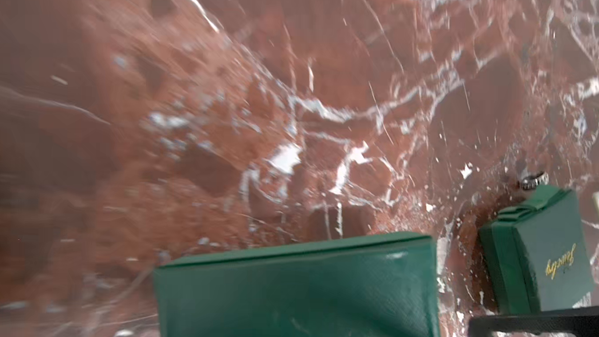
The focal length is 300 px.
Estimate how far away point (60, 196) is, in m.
0.14
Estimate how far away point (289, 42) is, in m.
0.19
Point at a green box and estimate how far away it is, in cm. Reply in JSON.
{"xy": [537, 262], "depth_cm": 22.7}
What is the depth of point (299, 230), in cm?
18.7
